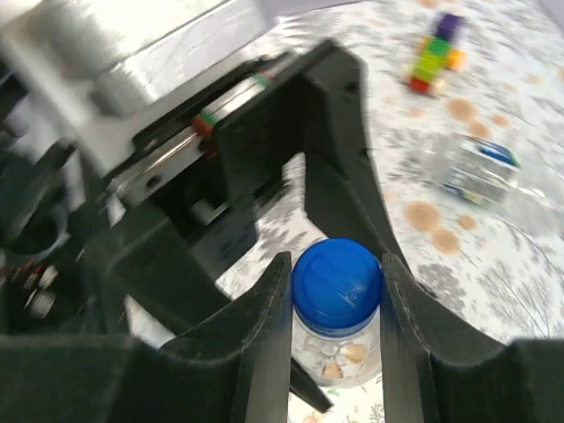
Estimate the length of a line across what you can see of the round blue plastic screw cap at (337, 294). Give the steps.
Physical span ≈ 3.1 cm
Endpoints: (337, 239), (337, 337)
Apparent span = 337 - 239 = 98 px
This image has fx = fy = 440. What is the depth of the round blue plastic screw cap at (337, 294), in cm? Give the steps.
Depth = focal length × physical span / apparent span = 440 × 3.1 / 98 = 13.9 cm
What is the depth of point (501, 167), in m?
0.480
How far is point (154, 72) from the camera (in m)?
0.081
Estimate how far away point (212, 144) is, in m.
0.140
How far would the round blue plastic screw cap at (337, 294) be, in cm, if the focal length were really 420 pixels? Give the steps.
Depth = focal length × physical span / apparent span = 420 × 3.1 / 98 = 13.3 cm
